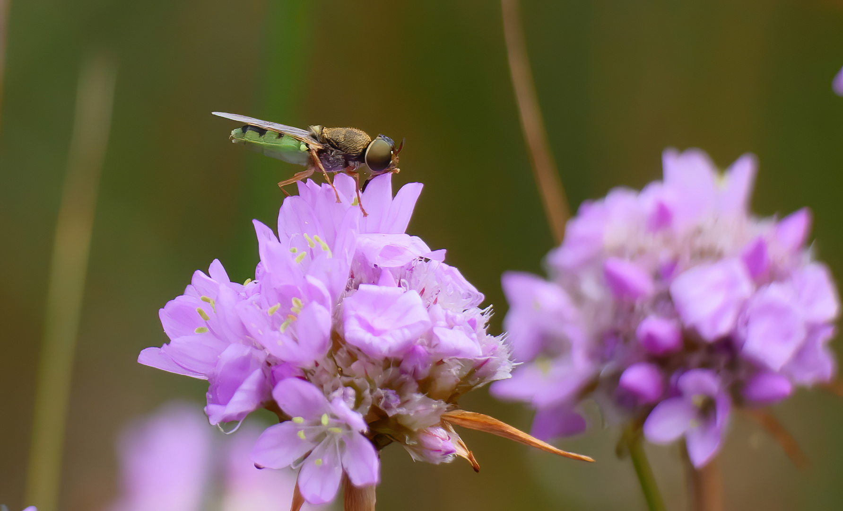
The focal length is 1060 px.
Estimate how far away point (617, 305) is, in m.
0.05
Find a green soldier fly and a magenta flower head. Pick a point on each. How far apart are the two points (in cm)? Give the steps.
Green soldier fly: at (319, 149), depth ≈ 4.4 cm
Magenta flower head: at (671, 309), depth ≈ 5.1 cm
Gap across the image ≈ 1.8 cm
Depth gap = 5.1 − 4.4 = 0.7 cm
Distance = √(gap across the image² + depth gap²) = √(1.8² + 0.7²) = 1.9 cm
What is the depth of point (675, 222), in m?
0.06
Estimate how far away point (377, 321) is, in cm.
3.6
